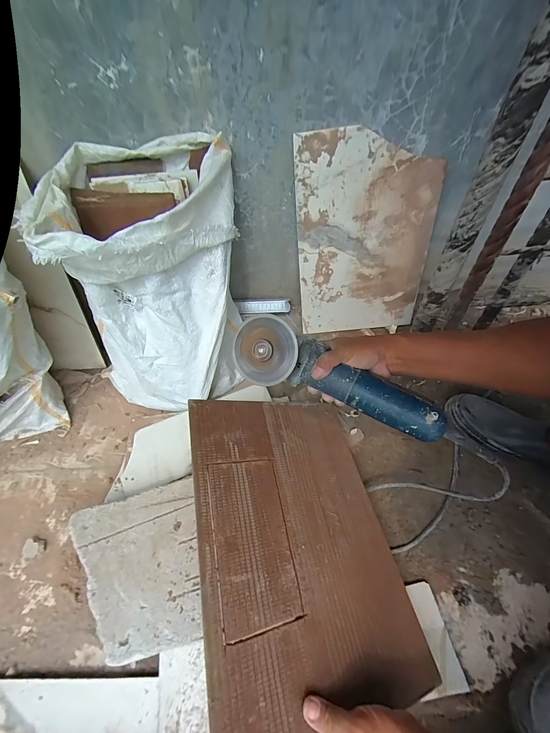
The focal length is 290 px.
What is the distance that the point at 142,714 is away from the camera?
380mm

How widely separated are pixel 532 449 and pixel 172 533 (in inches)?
23.74

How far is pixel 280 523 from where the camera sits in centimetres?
39.6

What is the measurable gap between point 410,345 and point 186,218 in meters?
0.371

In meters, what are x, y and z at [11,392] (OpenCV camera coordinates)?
(-0.486, 0.048, 0.538)

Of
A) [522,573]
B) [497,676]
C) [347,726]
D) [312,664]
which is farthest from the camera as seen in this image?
[522,573]

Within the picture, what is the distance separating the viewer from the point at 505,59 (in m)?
0.428

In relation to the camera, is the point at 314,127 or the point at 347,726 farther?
the point at 314,127

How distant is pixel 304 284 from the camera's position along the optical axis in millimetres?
649

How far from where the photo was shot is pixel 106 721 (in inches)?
14.86

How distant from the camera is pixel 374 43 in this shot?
40.3cm

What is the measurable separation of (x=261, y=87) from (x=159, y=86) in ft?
0.492

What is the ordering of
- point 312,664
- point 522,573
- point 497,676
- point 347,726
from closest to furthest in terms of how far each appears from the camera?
point 347,726
point 312,664
point 497,676
point 522,573

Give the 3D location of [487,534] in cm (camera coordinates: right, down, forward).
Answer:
(35.4, 28.0, 48.5)

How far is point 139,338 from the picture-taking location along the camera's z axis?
53.1 cm

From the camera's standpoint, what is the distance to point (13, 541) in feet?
1.670

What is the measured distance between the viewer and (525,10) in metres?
0.381

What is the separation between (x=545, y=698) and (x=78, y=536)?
0.639 meters

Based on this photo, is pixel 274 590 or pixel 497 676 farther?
pixel 497 676

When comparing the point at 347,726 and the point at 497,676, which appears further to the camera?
the point at 497,676

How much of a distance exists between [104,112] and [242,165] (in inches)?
8.69

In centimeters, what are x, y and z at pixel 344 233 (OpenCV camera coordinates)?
(13.8, -26.4, 57.9)

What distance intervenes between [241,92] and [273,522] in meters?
0.628
